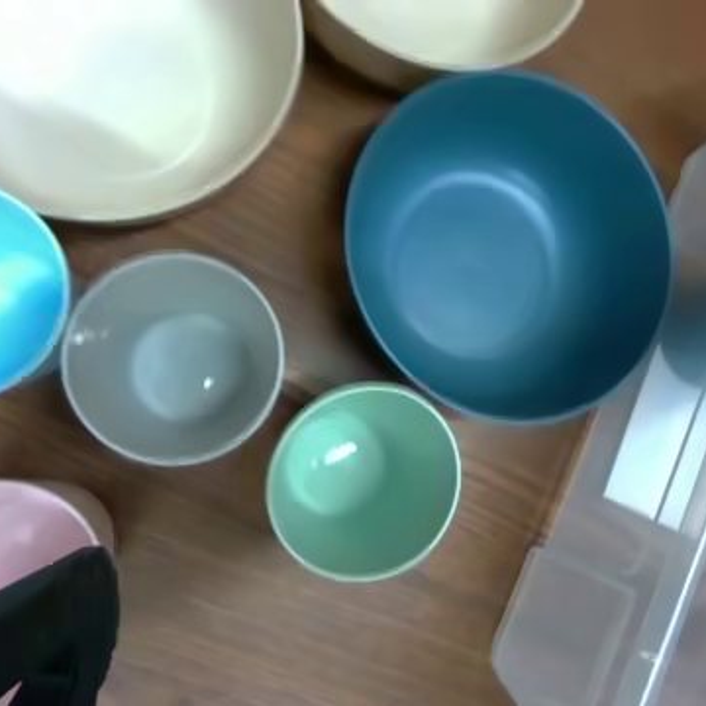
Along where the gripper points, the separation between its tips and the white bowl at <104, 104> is 25.6 cm.
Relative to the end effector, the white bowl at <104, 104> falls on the left.
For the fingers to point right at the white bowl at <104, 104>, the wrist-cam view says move up.
